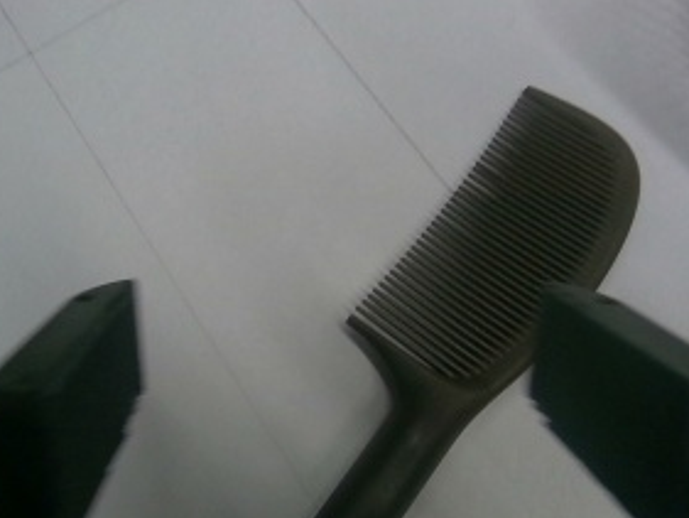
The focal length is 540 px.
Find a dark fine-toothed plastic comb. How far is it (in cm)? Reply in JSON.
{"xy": [525, 231], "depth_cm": 16.7}
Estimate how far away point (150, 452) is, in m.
0.163
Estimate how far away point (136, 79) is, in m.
0.191
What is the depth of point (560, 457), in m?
0.156
